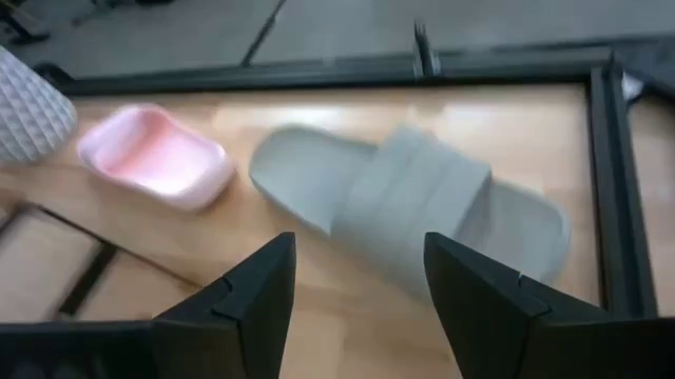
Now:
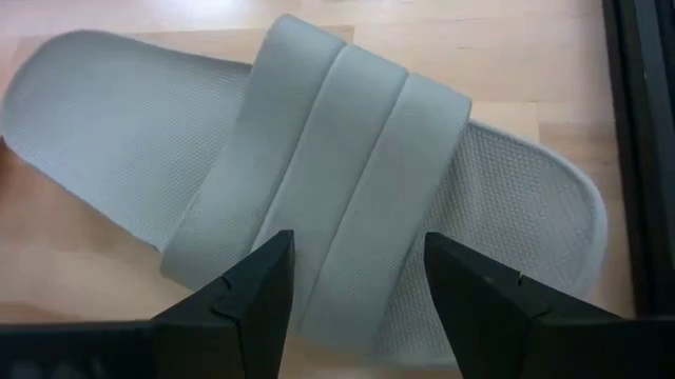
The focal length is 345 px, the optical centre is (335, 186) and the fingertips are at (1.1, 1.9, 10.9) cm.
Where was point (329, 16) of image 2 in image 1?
[420, 124]
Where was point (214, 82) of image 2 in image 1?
[359, 154]
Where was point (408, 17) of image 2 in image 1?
[467, 126]
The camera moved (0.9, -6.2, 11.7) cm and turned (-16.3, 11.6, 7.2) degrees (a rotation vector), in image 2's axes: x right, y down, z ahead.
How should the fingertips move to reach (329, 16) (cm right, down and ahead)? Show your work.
Match in image 1: (420, 124)
Lens distortion: small
With the camera's turn undone = (420, 124) rotated by (16.3, -11.6, -7.2) degrees = (338, 11)
Shift in x = 338 − 329 = 9 px, too small to triangulate
Depth by eye ≈ 17.4 cm
Right of the camera = (x − centre x) × depth / focal length = (329 − 335) × 17.4 / 345 = -0.3 cm
Down from the camera = (y − centre y) × depth / focal length = (16 − 186) × 17.4 / 345 = -8.6 cm
From the fingertips = (right, down, depth) − fingertips = (-0.3, -8.6, 17.4) − (1.1, 1.9, 10.9) = (-1.4, -10.5, 6.5) cm
Between the fingers? no
